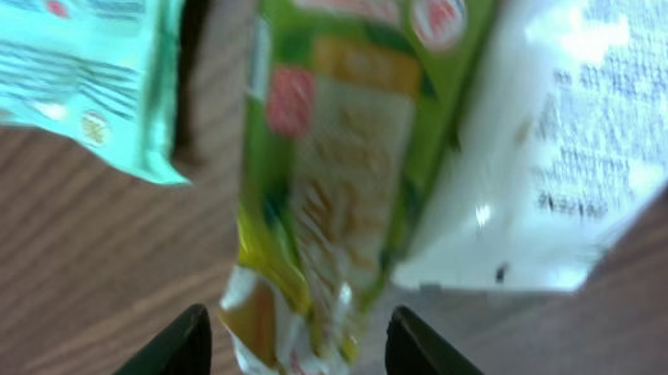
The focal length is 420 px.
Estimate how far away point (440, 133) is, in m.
0.10
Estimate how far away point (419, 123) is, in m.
0.10
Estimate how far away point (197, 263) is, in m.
0.17
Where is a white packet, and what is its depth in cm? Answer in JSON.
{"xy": [586, 124], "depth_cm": 10.1}
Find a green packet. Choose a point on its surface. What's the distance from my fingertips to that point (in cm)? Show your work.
Where the fingertips would meet: pixel (296, 328), depth ≈ 9.5 cm
Green packet: pixel (375, 18), depth ≈ 9.3 cm
Ahead = object depth - fingertip depth = 9.3 - 9.5 = -0.2 cm
Right of the fingertips ≈ 1.8 cm
Down from the fingertips ≈ -7.0 cm
Straight-line distance = sqrt(ahead^2 + right^2 + down^2) = sqrt((-0.2)^2 + 1.8^2 + (-7.0)^2) = 7.2 cm
